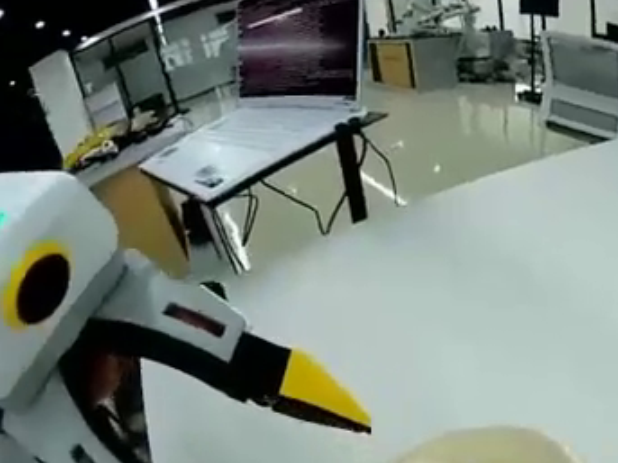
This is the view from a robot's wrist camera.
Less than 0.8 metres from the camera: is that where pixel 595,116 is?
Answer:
No
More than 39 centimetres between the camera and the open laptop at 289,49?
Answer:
Yes
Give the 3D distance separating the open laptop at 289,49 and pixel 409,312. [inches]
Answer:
Approximately 18.0 inches
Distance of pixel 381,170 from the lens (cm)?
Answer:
Approximately 260.0 centimetres
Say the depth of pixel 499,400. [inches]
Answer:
Approximately 10.7 inches
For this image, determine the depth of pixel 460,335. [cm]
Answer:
Approximately 34.5 centimetres
